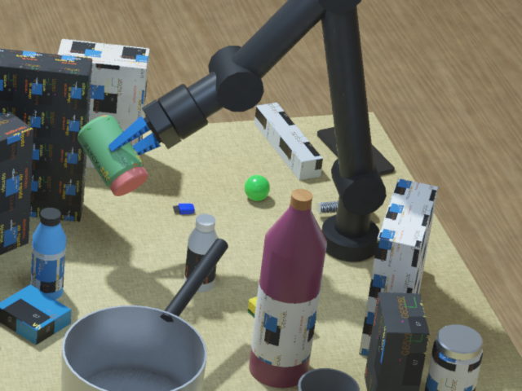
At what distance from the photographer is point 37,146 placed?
310.7 cm

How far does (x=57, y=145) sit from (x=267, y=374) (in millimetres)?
518

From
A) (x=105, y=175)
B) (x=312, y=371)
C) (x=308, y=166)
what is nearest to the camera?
(x=312, y=371)

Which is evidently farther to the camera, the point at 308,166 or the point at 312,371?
the point at 308,166

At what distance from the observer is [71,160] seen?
10.237ft

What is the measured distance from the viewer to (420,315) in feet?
9.224

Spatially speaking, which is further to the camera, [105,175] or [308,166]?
[308,166]

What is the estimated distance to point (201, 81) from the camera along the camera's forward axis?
118.16 inches

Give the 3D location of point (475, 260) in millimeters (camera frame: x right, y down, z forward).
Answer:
(505, 152, 4692)

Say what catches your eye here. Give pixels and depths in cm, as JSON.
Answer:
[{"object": "box", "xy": [288, 141], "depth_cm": 337.4}]

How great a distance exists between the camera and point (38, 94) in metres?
3.054

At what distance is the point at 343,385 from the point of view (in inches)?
110.75

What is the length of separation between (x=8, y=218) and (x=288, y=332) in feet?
1.668

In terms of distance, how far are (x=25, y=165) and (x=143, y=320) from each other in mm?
348

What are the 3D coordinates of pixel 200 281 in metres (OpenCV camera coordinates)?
(-0.088, 0.124, 2.880)

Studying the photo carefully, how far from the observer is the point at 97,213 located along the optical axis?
10.530ft

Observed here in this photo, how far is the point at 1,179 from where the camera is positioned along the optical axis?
3.009 m

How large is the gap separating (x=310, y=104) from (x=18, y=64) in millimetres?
2216
